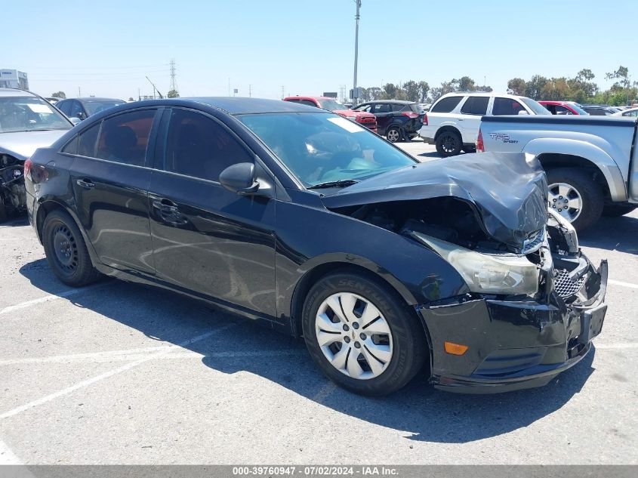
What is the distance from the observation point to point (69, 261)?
5066mm

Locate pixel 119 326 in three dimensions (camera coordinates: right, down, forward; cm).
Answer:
(-162, 71, 434)

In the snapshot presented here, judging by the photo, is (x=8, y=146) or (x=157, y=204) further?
(x=8, y=146)

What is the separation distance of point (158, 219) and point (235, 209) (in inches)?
30.5

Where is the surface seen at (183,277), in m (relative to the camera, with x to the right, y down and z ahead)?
(-1.02, 0.29, 4.00)

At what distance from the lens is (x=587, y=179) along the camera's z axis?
6730 mm

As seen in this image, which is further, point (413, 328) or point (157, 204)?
point (157, 204)

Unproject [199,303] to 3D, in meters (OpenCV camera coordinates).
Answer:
(-0.89, 0.49, 4.00)

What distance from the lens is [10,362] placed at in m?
3.79

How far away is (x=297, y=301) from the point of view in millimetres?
3385

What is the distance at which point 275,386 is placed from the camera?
11.1ft

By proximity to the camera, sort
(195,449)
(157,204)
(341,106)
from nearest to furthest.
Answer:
(195,449) → (157,204) → (341,106)

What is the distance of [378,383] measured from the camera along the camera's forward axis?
3.10 metres

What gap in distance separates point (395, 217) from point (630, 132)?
461 centimetres

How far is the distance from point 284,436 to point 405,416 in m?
0.70

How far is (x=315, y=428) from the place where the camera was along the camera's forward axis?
9.69 feet

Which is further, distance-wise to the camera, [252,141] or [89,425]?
[252,141]

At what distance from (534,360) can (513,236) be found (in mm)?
682

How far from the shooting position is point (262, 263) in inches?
137

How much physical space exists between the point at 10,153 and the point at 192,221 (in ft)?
17.1

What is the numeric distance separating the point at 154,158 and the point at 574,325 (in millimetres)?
3153

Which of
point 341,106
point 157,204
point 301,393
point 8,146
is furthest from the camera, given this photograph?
point 341,106

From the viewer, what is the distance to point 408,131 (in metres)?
21.7
